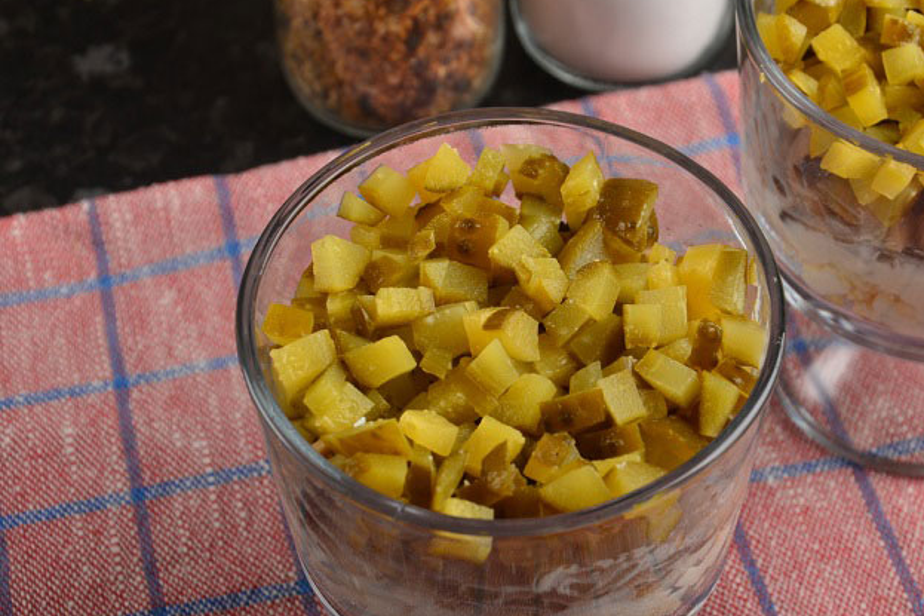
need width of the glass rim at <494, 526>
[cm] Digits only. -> 9.3
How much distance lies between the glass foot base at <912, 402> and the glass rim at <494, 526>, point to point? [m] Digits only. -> 0.172
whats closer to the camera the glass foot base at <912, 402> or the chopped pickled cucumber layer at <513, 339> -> chopped pickled cucumber layer
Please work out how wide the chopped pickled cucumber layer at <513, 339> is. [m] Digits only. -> 0.086
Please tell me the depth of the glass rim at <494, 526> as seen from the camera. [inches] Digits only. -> 12.0
